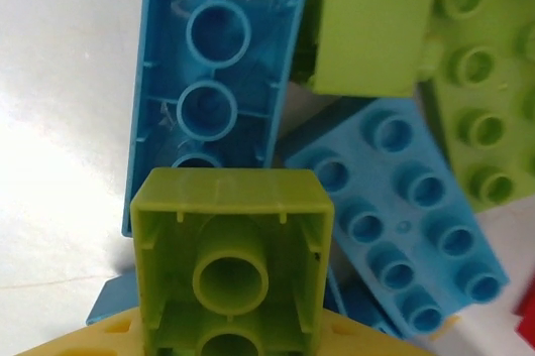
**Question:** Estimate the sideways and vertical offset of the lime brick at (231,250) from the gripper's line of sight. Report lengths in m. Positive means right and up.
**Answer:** (+0.000, +0.035)

